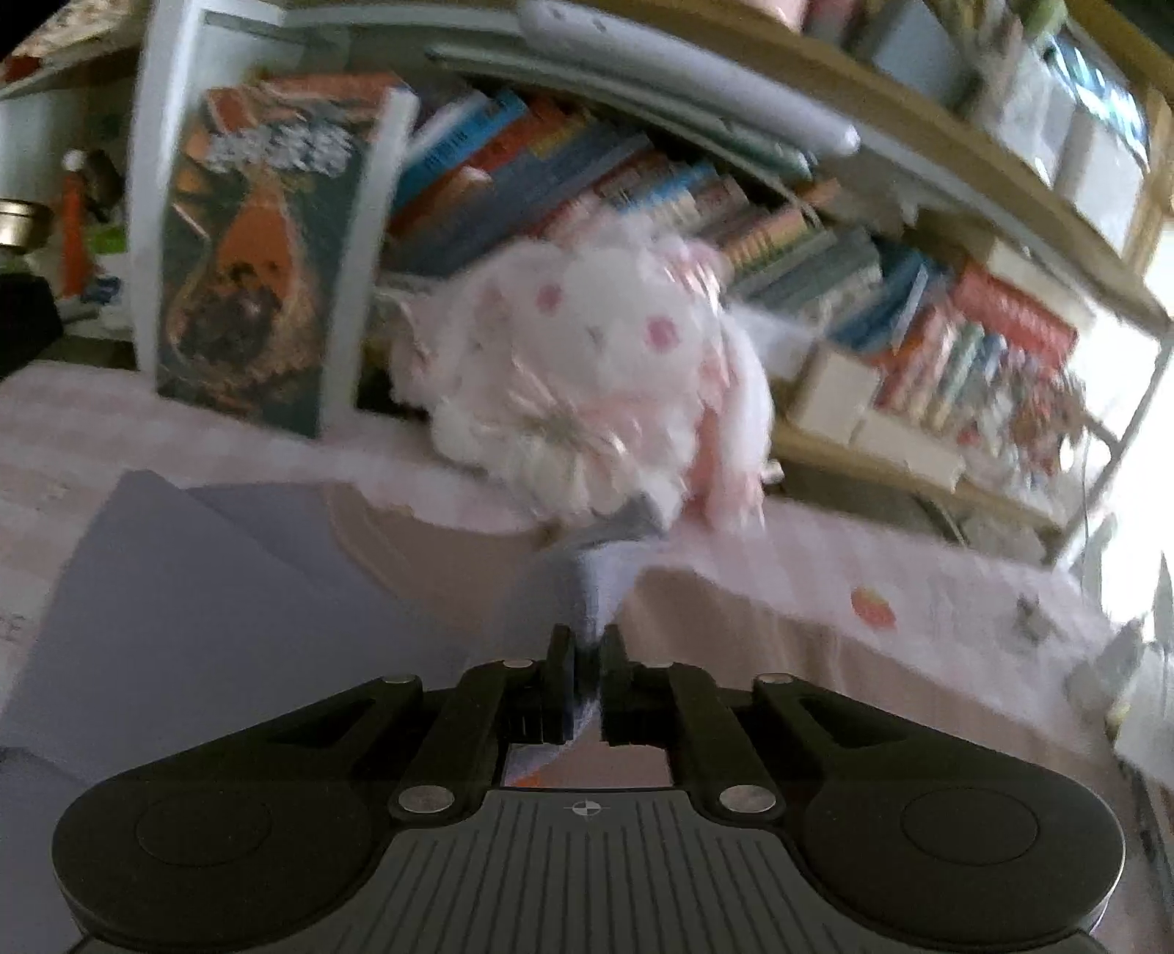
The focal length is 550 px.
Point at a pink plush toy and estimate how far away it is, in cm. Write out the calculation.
Position in the image: (588, 372)
Edge pixels: (574, 519), (590, 225)
Size in pixels = sqrt((590 - 574)^2 + (519 - 225)^2) = 294 px
True size: about 15.9 cm
Distance = focal length * true size / size in pixels = 550 * 15.9 / 294 = 29.7 cm
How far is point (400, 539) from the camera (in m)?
0.258
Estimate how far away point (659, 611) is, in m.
0.264
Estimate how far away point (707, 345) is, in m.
0.272
